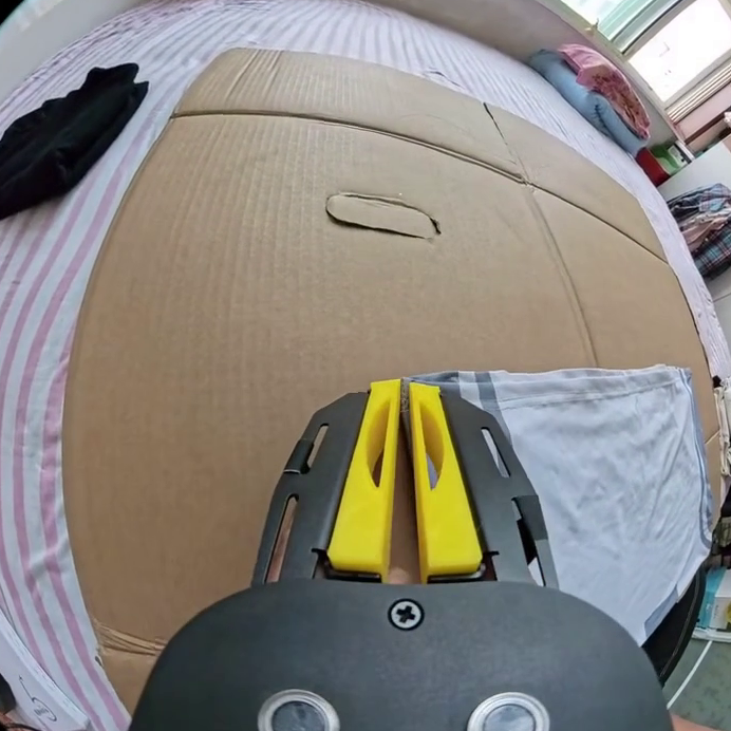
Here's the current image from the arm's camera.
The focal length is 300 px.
**Camera-to-spot at (x=548, y=208) range?**
16.7 inches.

**How far is the spot at (x=584, y=549) from where the picture was taken?**
9.2 inches.

**Quick one: depth of the spot at (x=635, y=518)?**
10.7 inches.

